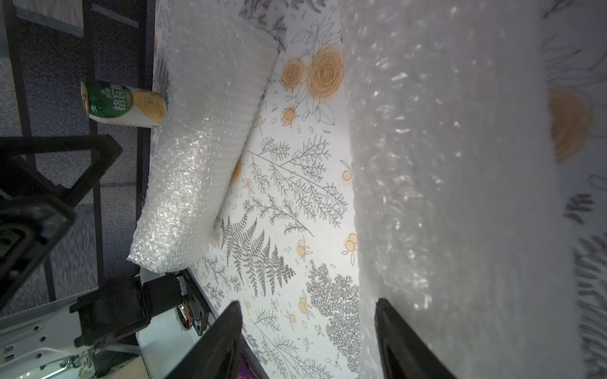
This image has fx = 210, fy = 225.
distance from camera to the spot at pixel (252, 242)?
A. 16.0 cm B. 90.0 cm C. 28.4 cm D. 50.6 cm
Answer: C
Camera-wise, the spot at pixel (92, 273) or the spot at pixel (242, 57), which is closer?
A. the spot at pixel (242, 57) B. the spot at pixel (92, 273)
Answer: A
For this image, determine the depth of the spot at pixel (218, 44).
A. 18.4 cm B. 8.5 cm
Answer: A
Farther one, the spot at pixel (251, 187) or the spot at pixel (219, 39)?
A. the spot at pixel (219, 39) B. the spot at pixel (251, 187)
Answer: B
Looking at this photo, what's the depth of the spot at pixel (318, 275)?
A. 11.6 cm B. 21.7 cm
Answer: B
